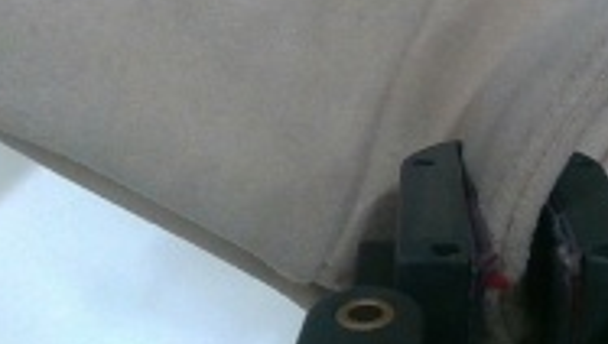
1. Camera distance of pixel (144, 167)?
13.9 cm.
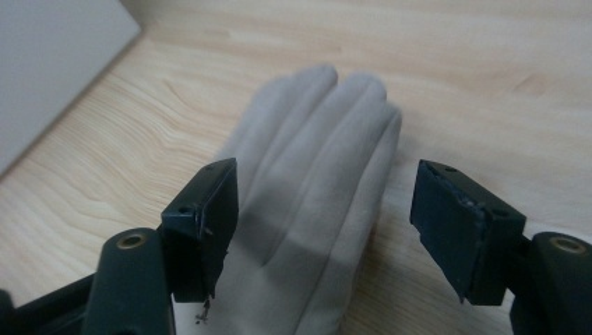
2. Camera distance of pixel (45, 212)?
19.9 cm.
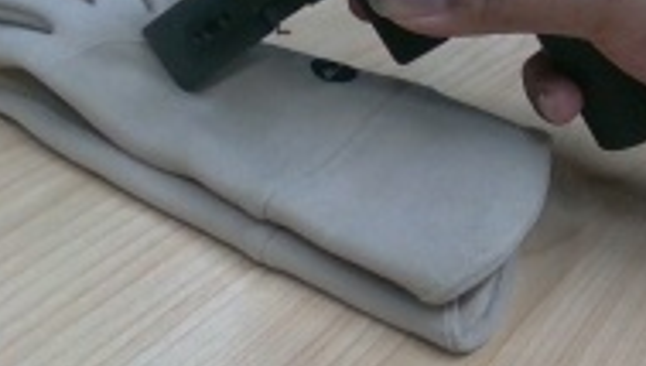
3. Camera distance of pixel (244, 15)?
20.7 cm.
